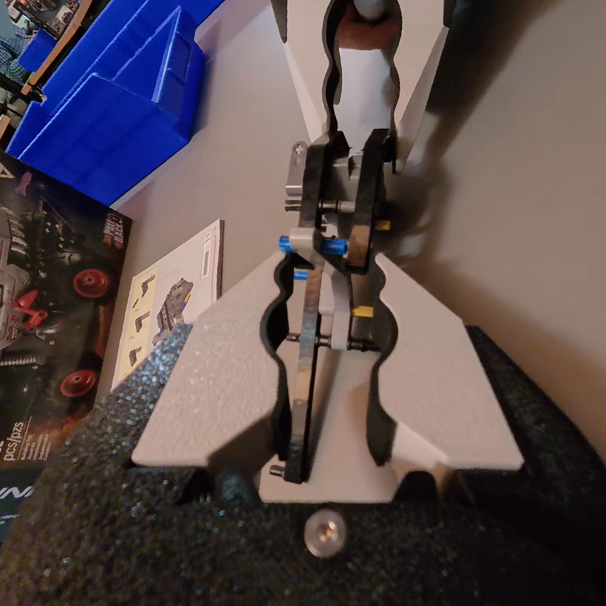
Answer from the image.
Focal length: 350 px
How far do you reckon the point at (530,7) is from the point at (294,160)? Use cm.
about 16.8 centimetres
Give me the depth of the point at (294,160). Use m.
about 0.153 metres
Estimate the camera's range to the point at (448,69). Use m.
about 0.202 metres
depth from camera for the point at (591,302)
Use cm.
about 12.1 centimetres
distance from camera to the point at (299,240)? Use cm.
about 12.5 centimetres
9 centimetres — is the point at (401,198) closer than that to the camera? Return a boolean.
false
